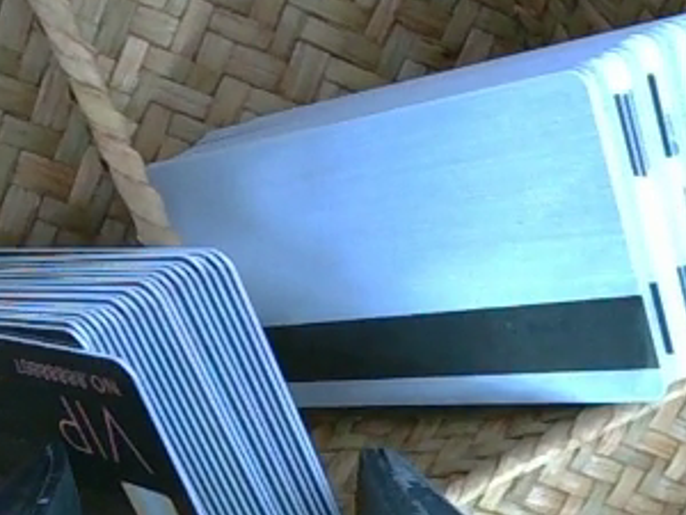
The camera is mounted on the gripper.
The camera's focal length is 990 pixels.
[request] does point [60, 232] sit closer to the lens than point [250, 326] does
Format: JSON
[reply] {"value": false}
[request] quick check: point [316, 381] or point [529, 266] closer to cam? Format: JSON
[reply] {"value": "point [529, 266]"}
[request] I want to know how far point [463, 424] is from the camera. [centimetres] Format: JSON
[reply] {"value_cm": 18.1}
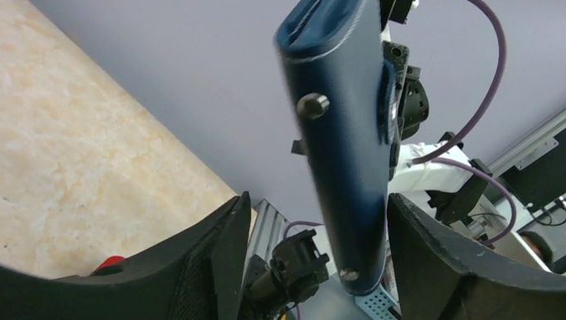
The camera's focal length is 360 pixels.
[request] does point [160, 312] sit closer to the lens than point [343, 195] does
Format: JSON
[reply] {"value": true}
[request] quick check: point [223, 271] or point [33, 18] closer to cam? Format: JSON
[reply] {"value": "point [223, 271]"}
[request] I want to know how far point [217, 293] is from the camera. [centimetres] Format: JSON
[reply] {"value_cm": 9.9}
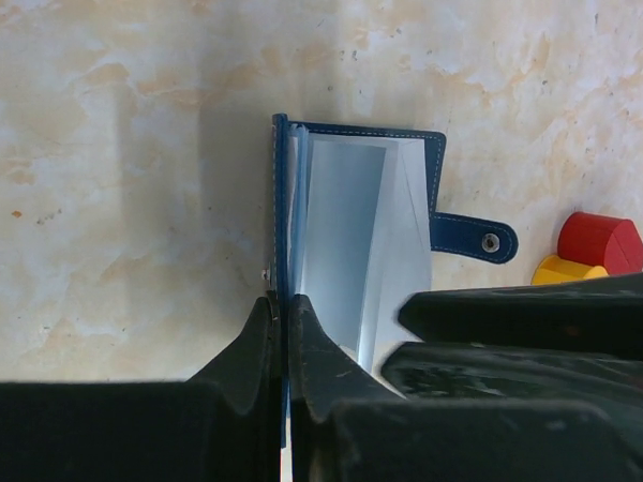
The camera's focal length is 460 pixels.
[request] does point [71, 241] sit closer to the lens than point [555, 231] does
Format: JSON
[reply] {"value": true}
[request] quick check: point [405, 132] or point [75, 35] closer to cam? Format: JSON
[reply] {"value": "point [75, 35]"}
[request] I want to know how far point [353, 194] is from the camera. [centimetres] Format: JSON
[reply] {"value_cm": 21.0}
